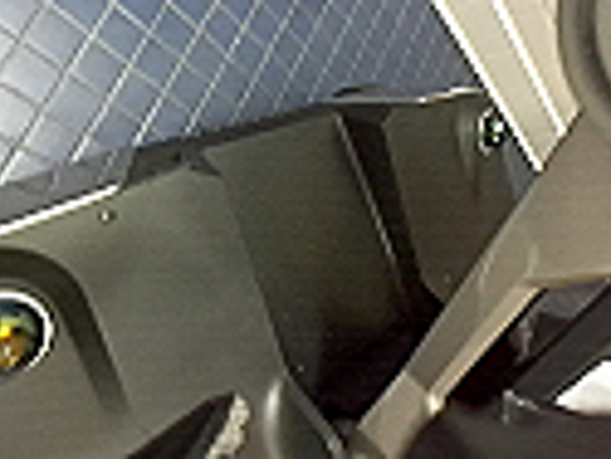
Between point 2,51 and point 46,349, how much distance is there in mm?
376

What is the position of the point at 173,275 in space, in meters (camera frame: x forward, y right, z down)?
(0.316, -0.096, 0.034)

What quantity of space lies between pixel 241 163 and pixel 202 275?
12.0 centimetres

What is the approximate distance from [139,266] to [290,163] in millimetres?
188

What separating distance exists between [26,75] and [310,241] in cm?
36.2

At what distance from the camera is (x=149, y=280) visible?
0.998ft

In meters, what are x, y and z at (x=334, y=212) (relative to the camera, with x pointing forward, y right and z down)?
(0.452, 0.030, -0.017)

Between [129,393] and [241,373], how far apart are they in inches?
3.45

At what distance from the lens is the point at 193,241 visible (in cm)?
32.7

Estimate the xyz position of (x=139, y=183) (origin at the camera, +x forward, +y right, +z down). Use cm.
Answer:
(30.0, -11.5, -3.2)

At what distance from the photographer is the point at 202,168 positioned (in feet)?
1.100

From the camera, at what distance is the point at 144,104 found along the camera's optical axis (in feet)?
1.815

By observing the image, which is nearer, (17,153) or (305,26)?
(17,153)

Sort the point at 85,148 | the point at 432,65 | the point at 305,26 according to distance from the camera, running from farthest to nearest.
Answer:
the point at 432,65 > the point at 305,26 > the point at 85,148

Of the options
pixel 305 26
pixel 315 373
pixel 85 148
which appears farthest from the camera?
pixel 305 26

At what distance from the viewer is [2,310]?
0.775 feet

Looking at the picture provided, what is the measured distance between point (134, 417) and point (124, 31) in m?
0.455

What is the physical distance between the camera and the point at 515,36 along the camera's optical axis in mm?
922

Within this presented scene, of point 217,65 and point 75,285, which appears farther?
point 217,65

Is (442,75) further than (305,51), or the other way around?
(442,75)

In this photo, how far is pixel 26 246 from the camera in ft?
0.833

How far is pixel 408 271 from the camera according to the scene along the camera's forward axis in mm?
486

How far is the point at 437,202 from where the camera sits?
493mm
